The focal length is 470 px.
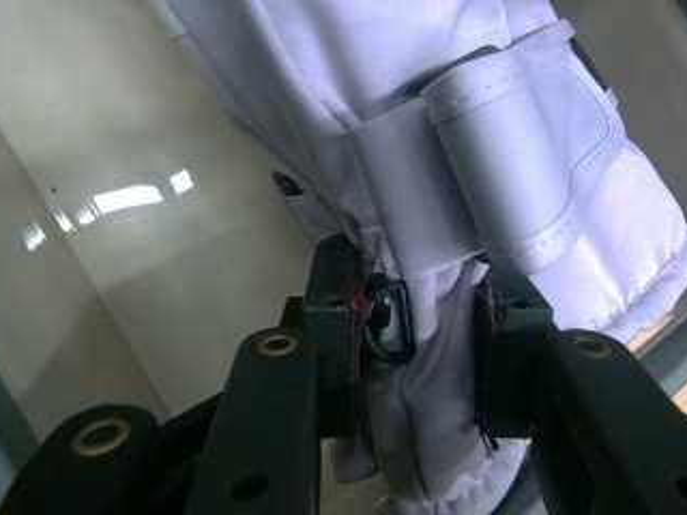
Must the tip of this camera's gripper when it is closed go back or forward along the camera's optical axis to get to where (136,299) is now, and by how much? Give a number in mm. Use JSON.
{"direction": "forward", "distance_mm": 42}

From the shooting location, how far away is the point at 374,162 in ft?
0.243

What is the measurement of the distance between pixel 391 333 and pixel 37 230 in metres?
0.124

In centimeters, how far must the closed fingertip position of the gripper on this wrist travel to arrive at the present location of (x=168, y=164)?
10.1

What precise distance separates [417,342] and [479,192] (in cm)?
2.8

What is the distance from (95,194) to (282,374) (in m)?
0.126

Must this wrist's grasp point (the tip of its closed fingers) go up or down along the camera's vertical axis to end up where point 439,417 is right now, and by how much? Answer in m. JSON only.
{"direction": "down", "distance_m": 0.020}

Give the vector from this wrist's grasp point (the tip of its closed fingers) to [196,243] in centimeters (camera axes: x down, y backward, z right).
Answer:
(-1.2, -5.1, -6.5)

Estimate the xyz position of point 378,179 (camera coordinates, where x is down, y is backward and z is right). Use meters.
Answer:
(-0.013, -0.074, 0.006)

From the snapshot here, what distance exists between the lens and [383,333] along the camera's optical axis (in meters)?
0.081

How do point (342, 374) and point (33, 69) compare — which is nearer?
point (342, 374)

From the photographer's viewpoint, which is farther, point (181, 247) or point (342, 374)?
point (181, 247)

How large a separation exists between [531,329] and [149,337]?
125mm

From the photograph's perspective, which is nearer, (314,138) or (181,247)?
(314,138)

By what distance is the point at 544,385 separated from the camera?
6.9cm

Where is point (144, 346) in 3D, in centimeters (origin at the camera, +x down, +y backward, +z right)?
(2.9, -15.3, -6.4)

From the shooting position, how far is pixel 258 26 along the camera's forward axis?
0.075m

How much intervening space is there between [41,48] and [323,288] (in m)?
0.152

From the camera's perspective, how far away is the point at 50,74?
0.163 metres

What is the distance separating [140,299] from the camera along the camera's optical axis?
15.6cm

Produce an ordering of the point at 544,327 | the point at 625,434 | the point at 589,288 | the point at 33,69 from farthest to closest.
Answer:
the point at 33,69, the point at 589,288, the point at 544,327, the point at 625,434

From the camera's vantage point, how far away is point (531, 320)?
2.81 inches

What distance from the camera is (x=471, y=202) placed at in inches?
2.83

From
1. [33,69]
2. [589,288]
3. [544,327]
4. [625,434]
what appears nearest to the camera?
[625,434]

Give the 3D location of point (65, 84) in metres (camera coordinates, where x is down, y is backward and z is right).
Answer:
(-0.059, -0.163, -0.095)

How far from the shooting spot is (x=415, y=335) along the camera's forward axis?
0.080 meters

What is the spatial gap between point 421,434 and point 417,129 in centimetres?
5.2
